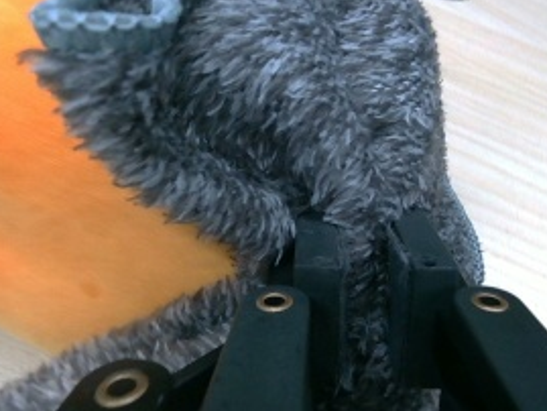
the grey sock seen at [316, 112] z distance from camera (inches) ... 3.4
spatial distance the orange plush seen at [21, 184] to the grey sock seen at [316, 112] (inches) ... 2.3
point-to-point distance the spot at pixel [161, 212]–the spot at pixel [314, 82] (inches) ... 1.5
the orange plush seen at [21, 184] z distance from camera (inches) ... 3.5
